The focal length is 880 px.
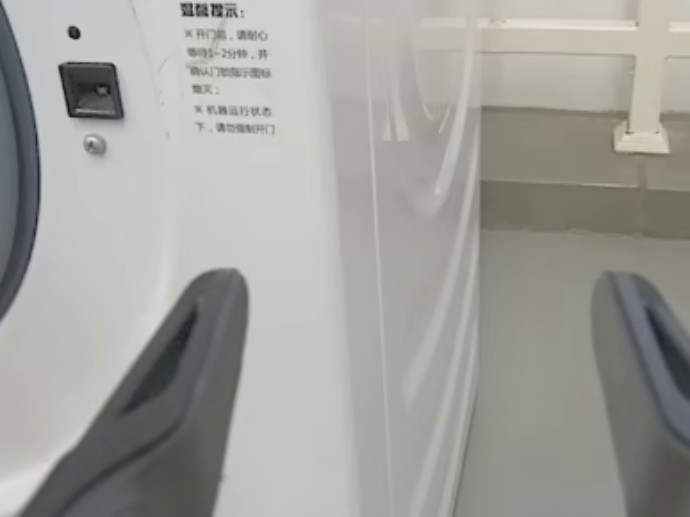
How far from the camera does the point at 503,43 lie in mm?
1032

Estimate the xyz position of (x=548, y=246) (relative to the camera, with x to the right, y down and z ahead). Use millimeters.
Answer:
(234, -14, 1005)

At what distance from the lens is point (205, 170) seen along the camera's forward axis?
302mm

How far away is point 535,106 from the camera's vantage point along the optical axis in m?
1.156

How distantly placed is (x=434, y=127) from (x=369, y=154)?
139 millimetres

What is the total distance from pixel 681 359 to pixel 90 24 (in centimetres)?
26.7

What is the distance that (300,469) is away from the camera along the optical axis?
0.371 m

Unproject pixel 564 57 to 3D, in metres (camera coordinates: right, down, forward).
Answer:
(0.285, -0.261, 1.105)

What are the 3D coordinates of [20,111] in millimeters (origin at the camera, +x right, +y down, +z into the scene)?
(-124, -56, 332)

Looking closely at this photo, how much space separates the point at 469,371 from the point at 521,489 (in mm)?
102

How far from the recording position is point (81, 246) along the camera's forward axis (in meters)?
0.357

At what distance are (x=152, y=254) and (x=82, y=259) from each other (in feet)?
0.111

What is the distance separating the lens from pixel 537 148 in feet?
3.555

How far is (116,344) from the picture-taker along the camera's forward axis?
38.1 cm

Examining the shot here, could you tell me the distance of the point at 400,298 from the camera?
0.412m

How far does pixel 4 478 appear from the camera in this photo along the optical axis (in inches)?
17.53

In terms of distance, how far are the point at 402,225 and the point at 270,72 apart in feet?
0.460
